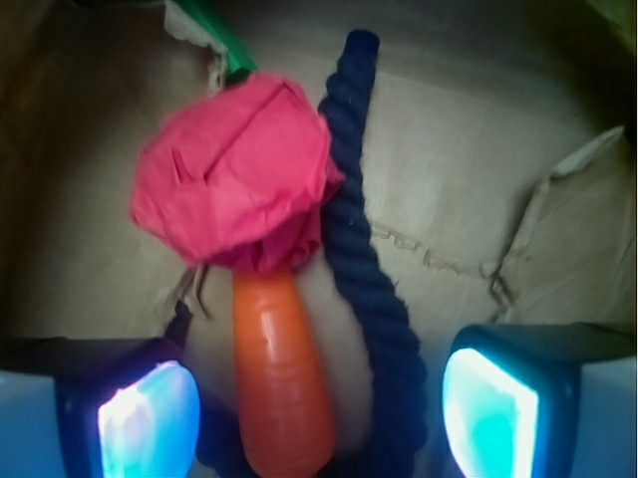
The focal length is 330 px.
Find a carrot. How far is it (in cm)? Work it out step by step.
Position in the image: (284, 407)
Edge pixels: (236, 377), (321, 369)
Apparent span = √((321 - 236)² + (377 - 369)²) = 85 px
Physical span ≈ 2.5 cm
Distance = focal length × physical span / apparent span = 330 × 2.5 / 85 = 9.7 cm
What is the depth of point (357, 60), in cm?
11.5
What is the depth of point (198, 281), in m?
0.114
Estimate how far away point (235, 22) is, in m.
0.124
